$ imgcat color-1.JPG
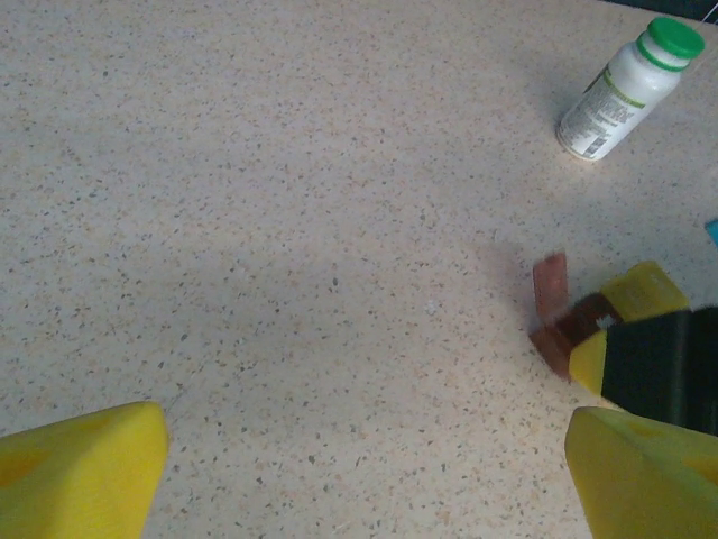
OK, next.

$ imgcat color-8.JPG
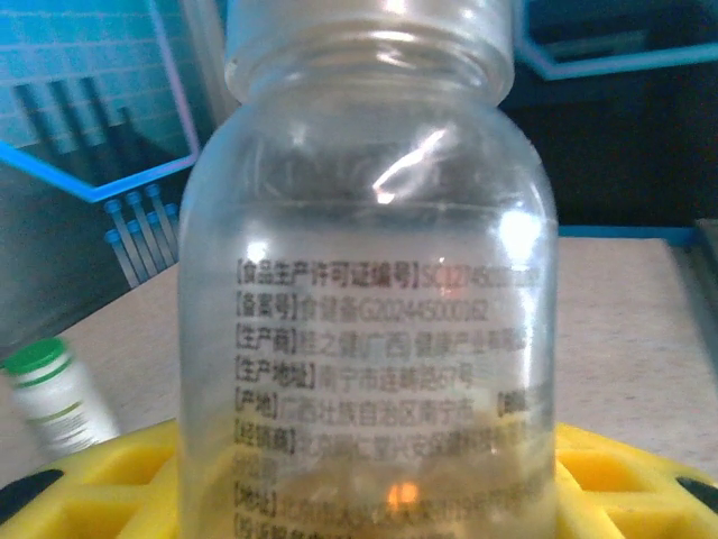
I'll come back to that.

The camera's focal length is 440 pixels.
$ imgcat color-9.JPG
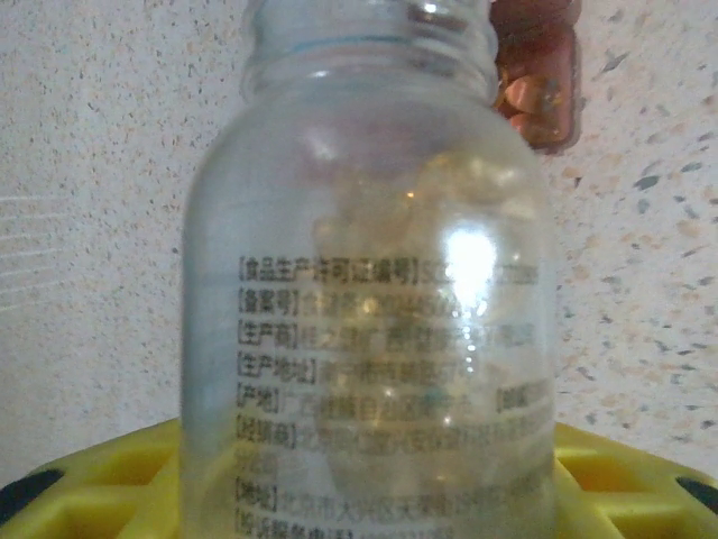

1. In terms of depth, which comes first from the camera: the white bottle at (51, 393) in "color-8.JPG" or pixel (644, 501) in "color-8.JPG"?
Pixel (644, 501) in "color-8.JPG"
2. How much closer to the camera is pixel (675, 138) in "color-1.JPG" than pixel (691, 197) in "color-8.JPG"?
13.7 cm
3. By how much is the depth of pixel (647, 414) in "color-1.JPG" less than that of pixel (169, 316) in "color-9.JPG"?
3.2 cm
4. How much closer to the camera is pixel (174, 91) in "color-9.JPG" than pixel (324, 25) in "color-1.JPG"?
19.5 cm
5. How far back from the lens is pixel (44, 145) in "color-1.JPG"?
~28.3 cm
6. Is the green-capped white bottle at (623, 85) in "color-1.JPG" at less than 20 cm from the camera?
Nope
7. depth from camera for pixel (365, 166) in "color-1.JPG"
~32.9 cm
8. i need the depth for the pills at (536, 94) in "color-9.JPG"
~10.2 cm
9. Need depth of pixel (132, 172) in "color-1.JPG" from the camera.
~28.7 cm
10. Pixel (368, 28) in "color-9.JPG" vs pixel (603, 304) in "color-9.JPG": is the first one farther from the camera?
Nope
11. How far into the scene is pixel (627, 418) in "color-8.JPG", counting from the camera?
~31.1 cm
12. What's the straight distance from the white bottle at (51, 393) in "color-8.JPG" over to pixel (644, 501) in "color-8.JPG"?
~36.2 cm
